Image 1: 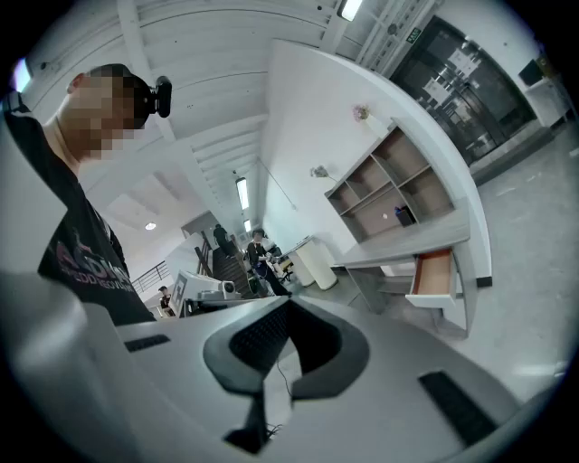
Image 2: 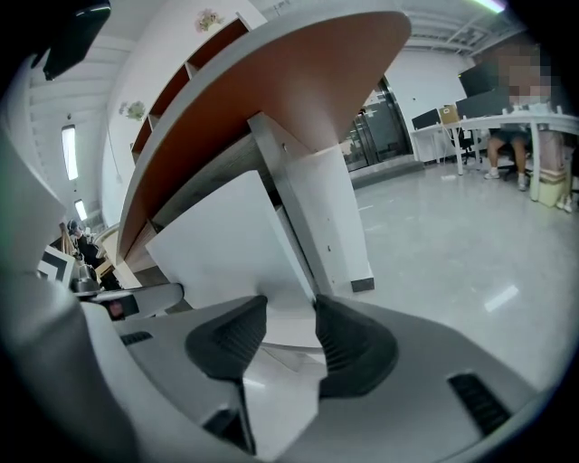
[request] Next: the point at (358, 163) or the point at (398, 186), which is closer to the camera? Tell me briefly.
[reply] Going with the point at (398, 186).
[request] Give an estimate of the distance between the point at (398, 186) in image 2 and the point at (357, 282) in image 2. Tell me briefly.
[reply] Around 1.82m, point to point.
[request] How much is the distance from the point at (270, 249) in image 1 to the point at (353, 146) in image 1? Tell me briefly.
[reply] 3.26m or so.
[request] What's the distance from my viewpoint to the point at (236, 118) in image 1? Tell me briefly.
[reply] About 1.31m from the camera.
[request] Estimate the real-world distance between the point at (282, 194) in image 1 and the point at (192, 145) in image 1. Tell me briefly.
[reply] approx 1.58m
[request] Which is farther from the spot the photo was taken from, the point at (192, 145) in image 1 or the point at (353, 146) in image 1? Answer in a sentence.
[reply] The more distant is the point at (192, 145) in image 1.
